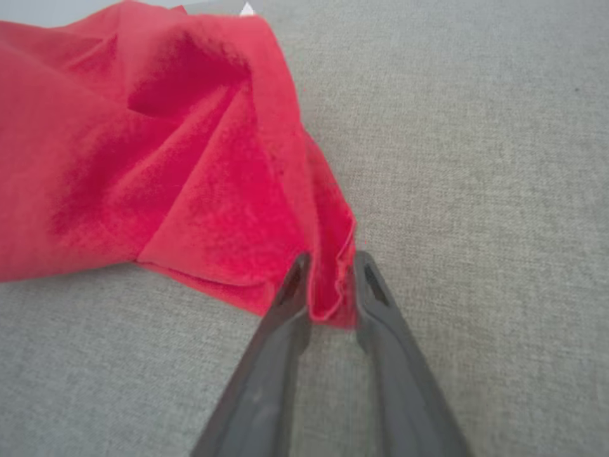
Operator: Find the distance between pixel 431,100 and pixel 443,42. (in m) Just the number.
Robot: 0.046
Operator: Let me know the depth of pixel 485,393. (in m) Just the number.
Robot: 0.072
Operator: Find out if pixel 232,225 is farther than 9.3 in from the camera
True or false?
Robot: False
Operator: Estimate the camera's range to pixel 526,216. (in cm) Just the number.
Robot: 9.2
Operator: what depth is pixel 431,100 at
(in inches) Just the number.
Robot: 4.9
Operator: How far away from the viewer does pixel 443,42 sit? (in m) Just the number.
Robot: 0.145
